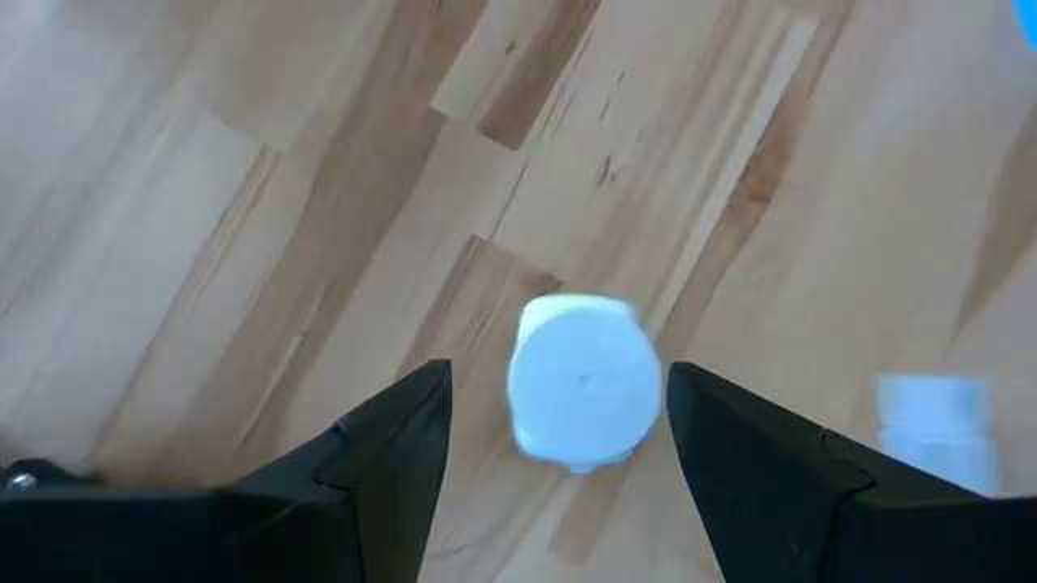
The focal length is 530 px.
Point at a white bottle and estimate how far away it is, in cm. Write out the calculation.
Location: (934, 407)
Edge pixels: (879, 436), (987, 436)
Size in the image = 987 - 879 = 108 px
True size ≈ 4.2 cm
Distance = focal length · true size / size in the image = 530 · 4.2 / 108 = 20.6 cm
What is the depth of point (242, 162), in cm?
22.4
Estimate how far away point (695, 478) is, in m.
0.093
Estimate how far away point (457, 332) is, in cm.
21.4
